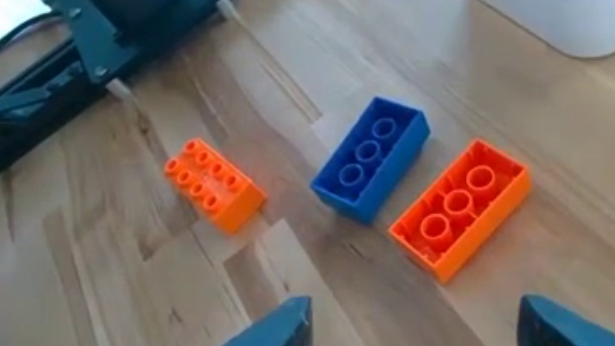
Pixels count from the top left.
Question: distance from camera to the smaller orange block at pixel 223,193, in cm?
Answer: Around 31.1 cm.

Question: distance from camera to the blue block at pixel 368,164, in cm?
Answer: Around 28.6 cm.

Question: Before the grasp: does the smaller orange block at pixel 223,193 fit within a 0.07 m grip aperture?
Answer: Yes.

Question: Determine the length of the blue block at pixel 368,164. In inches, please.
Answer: Around 2.7 in.

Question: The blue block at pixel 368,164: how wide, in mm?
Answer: Around 37 mm.

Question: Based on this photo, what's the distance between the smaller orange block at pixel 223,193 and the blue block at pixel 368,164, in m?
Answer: Around 0.089 m.

